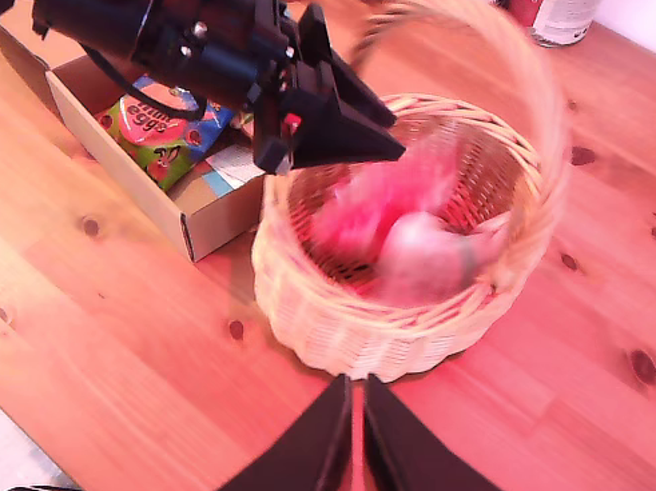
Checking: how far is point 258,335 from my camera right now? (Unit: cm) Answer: I'd estimate 47.5 cm.
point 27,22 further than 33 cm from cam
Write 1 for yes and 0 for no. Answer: 1
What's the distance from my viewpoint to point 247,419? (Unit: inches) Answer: It's roughly 17.2 in from the lens.
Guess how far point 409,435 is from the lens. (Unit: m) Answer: The depth is 0.099 m.
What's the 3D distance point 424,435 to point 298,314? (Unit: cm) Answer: Roughly 27.8 cm.
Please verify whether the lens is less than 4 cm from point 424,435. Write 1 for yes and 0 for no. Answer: 0
